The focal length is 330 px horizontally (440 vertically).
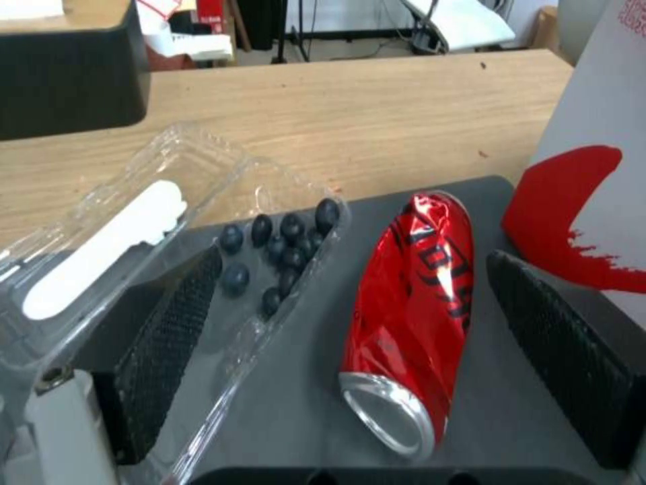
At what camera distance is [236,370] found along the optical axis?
20.7cm

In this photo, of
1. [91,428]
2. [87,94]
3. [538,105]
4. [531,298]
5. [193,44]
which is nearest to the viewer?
[91,428]

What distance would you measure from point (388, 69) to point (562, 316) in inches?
17.82

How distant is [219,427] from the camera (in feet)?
0.622

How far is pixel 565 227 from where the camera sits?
232 millimetres

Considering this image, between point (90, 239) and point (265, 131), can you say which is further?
point (265, 131)

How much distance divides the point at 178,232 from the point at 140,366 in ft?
0.707

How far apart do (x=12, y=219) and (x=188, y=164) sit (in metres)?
0.145

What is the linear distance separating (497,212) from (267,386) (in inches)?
9.71

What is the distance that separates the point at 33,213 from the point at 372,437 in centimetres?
31.2

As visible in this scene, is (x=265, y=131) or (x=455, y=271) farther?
(x=265, y=131)

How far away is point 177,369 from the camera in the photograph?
91mm

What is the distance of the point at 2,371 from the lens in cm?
20.1

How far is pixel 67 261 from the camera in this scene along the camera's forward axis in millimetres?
239

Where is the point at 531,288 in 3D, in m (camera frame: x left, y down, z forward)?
(-0.061, 0.010, 0.096)

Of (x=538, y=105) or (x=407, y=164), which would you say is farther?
(x=538, y=105)

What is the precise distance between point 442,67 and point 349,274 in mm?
368

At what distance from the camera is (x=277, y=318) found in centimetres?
22.5

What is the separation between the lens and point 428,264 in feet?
0.671

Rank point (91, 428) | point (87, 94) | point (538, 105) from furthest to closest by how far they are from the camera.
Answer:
point (538, 105)
point (87, 94)
point (91, 428)

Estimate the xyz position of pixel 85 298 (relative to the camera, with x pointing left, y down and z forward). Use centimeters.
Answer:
(16.8, 2.9, 22.6)

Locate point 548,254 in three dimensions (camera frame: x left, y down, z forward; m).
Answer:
(-0.171, 0.007, 0.248)

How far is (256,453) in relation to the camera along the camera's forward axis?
0.183m
